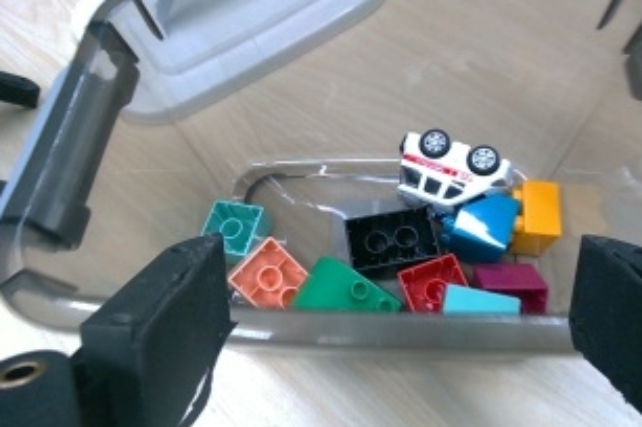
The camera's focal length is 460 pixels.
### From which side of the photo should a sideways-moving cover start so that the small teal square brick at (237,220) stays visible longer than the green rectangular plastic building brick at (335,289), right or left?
Right.

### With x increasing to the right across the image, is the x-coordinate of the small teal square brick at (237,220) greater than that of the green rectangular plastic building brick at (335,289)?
No.

